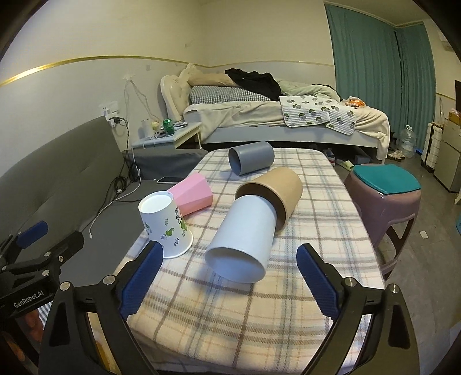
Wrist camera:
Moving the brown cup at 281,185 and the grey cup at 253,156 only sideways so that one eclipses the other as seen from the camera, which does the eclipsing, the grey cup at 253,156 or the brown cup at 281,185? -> the brown cup
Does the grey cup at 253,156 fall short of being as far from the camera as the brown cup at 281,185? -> no
